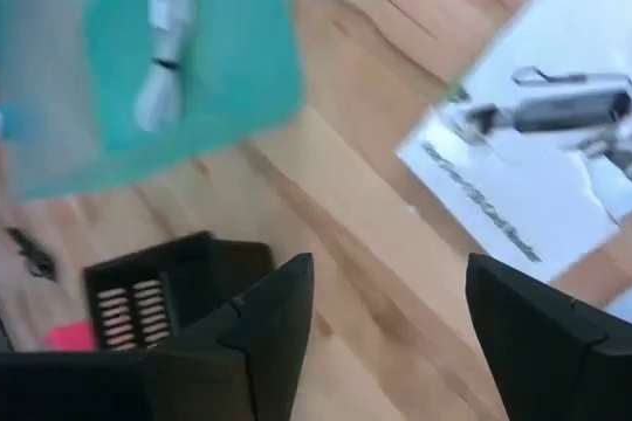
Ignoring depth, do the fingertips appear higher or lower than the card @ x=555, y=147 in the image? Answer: Lower.
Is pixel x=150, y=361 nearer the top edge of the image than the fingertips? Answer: No.
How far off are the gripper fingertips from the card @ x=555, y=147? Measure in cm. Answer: Around 8.2 centimetres.
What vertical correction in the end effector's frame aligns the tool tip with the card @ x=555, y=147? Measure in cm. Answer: 2.8 centimetres up.
